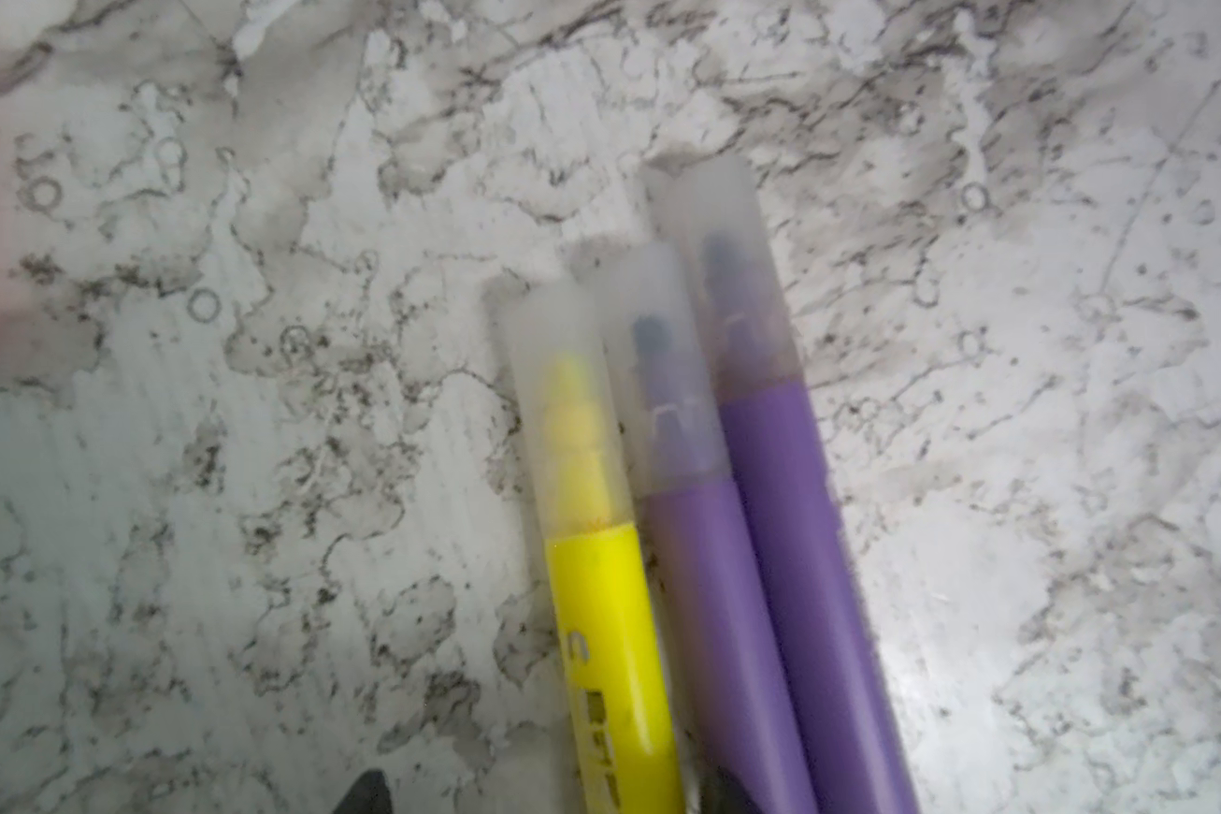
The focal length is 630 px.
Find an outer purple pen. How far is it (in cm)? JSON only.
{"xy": [702, 202], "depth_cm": 11.2}
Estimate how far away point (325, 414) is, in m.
0.103
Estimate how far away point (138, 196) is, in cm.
10.3
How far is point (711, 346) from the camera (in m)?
0.108
